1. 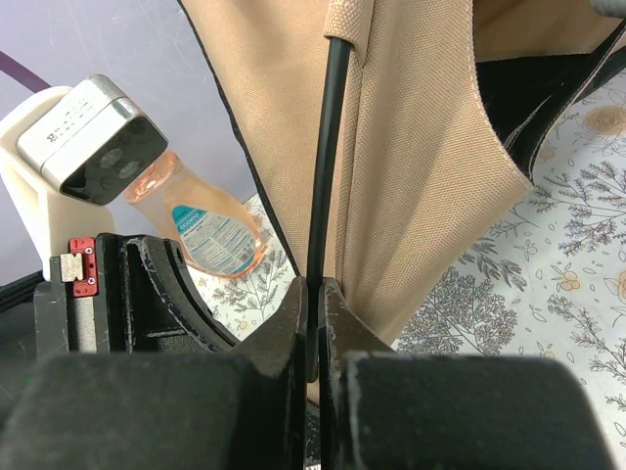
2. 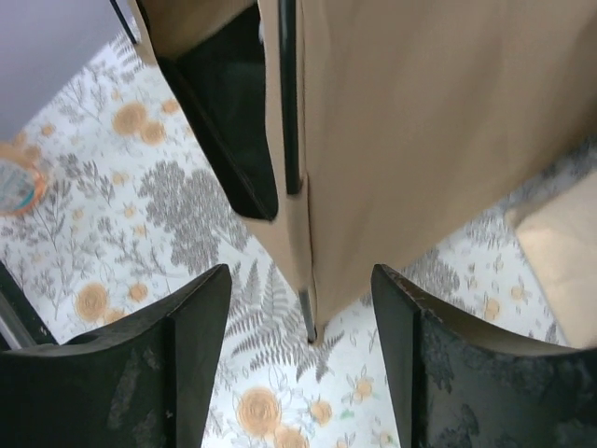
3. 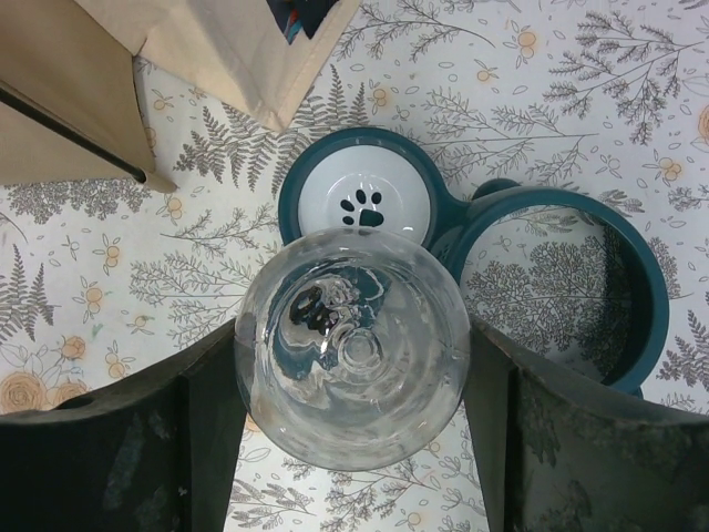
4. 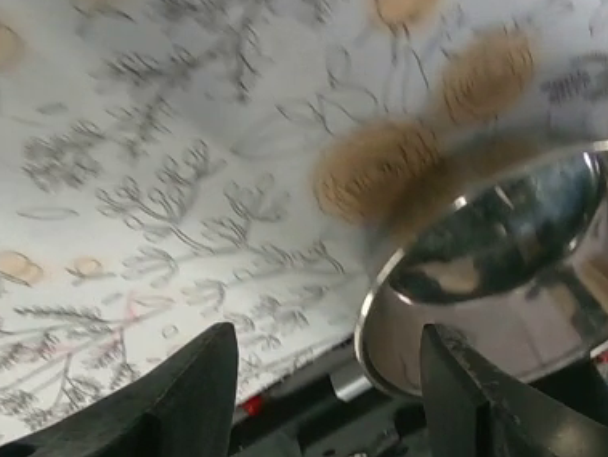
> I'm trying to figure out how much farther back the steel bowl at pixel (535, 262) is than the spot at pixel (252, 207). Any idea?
About 5 cm
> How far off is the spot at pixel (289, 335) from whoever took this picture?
About 23 cm
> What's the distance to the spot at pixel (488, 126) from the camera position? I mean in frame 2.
About 24 cm
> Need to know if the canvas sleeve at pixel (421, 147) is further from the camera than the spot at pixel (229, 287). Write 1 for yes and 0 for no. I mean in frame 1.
0
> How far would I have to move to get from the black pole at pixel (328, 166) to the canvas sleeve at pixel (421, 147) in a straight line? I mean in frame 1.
About 4 cm
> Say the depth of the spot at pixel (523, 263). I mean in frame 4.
About 24 cm
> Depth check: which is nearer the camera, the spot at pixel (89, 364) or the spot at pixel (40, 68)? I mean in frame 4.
The spot at pixel (40, 68)
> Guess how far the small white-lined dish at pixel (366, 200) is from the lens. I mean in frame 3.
About 30 cm
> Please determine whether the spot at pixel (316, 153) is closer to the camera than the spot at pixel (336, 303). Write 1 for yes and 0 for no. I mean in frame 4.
1
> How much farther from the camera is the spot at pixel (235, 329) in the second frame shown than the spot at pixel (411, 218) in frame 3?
5 cm
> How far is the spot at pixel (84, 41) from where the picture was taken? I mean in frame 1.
About 38 cm
